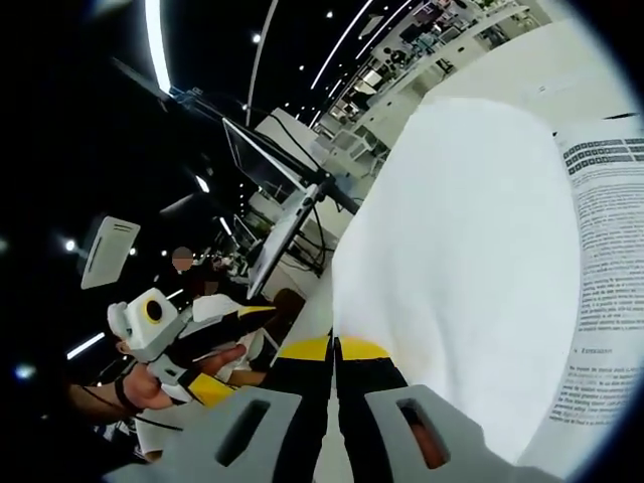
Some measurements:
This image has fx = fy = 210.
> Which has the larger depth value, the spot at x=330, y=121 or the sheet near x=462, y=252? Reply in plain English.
Of the spot at x=330, y=121 and the sheet near x=462, y=252, the one with the larger depth is the spot at x=330, y=121.
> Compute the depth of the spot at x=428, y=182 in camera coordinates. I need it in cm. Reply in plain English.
The depth of the spot at x=428, y=182 is 31.3 cm.
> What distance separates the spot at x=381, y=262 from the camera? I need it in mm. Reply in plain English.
In camera coordinates, the spot at x=381, y=262 has a depth of 299 mm.
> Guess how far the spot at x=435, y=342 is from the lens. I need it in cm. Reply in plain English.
From the viewpoint of this photo, the spot at x=435, y=342 is 14.6 cm away.
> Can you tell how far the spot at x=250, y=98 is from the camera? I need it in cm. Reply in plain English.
The spot at x=250, y=98 has a depth from the camera of 303.1 cm.
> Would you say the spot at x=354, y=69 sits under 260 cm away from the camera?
No
